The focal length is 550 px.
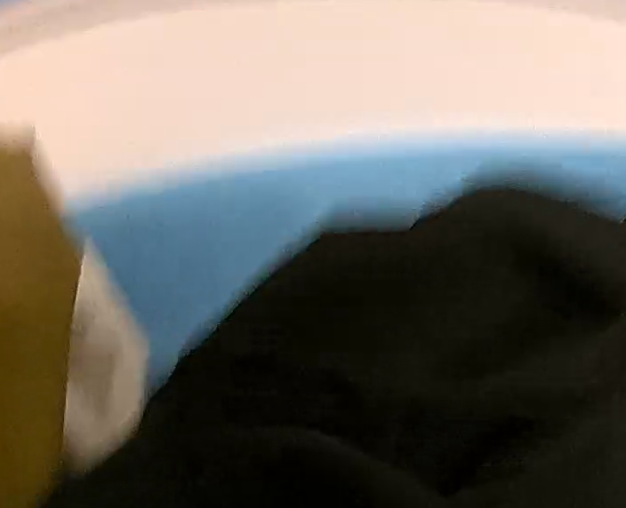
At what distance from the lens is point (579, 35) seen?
0.892 feet

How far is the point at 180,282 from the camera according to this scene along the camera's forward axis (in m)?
0.27

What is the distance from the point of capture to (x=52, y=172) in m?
0.26

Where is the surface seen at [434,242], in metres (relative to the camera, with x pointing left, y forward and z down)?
(-0.044, 0.197, -0.005)

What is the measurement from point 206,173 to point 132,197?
3.9 cm

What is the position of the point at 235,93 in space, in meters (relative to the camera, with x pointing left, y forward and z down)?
(0.040, 0.262, -0.080)

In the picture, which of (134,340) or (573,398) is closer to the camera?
(573,398)

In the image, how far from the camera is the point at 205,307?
27.6cm

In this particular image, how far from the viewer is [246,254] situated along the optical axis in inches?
10.89

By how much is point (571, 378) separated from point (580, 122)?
211 millimetres

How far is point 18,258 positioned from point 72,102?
0.451ft

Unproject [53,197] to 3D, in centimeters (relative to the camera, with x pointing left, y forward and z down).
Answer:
(8.5, 16.6, -2.3)

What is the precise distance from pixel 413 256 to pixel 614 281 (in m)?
0.08

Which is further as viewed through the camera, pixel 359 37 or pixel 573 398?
pixel 359 37

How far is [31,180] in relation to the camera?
0.551 ft

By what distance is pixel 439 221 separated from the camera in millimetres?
209

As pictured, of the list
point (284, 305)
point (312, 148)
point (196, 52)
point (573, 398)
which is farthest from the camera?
point (312, 148)

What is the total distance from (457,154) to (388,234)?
11.3 centimetres

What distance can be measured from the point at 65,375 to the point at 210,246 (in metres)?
0.15

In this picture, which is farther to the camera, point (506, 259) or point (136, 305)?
point (136, 305)

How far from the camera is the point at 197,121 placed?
0.867ft

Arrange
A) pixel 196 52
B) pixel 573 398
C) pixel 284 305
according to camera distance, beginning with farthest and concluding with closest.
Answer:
pixel 196 52
pixel 284 305
pixel 573 398

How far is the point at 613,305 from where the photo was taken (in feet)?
0.58
